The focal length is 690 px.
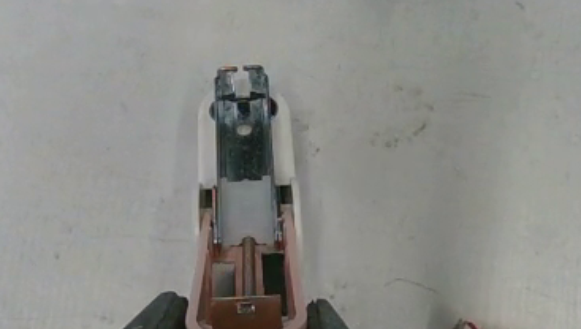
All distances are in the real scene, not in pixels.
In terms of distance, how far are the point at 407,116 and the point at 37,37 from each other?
136mm

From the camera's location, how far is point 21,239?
235mm

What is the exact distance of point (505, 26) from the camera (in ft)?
0.802

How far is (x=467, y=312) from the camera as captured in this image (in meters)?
0.224

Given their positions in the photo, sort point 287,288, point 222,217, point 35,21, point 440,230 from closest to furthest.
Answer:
point 287,288, point 222,217, point 440,230, point 35,21

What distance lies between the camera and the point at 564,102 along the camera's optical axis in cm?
23.8

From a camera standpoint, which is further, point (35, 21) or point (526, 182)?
point (35, 21)

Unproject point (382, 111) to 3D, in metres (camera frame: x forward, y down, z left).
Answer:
(0.240, -0.018, -0.031)

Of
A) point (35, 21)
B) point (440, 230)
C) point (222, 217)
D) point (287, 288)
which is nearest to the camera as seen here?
point (287, 288)

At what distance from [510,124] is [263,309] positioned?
0.145 meters

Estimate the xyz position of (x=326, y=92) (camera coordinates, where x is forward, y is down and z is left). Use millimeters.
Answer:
(242, -24, -12)

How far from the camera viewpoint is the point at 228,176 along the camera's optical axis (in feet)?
0.563

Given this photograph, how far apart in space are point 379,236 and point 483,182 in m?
0.040

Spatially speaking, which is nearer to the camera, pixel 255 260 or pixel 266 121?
pixel 255 260

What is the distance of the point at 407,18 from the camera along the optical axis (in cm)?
24.7

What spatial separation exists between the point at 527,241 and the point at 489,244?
0.013m

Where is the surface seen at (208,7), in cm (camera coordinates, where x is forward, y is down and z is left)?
(25.1, -5.6, 3.0)

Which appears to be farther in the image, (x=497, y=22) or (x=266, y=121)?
(x=497, y=22)

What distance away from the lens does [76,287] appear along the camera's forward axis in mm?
230

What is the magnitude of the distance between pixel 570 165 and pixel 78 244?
169mm

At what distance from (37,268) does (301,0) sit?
13.2 cm

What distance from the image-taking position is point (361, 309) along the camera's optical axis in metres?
0.225

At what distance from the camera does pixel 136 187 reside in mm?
237
